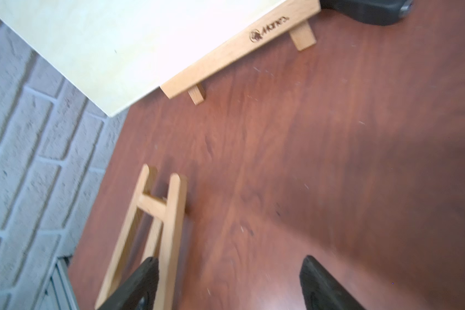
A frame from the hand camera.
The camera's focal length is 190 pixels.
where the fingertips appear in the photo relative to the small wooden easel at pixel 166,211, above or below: below
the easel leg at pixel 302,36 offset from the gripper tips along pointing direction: 165 mm
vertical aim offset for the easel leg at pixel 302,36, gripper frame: 111 mm up
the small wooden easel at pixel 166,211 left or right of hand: left
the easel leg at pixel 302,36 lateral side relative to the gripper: right
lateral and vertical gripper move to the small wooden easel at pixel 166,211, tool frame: 77 mm left; 58 mm down
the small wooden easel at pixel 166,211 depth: 219 mm
